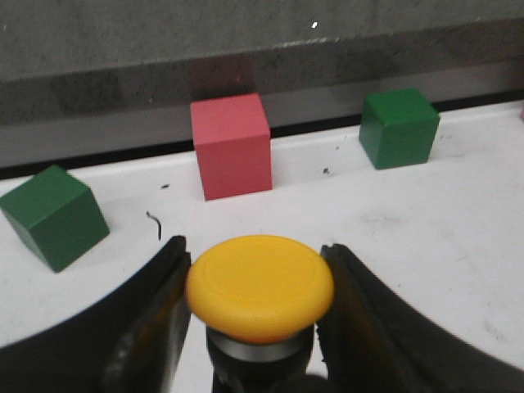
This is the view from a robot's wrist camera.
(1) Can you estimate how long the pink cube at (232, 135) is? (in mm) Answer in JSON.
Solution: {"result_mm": 84}
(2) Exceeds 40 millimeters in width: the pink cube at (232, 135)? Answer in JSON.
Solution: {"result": true}
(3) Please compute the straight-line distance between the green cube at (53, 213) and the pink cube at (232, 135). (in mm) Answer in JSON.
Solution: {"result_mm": 137}
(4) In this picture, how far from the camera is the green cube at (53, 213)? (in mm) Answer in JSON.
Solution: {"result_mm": 277}
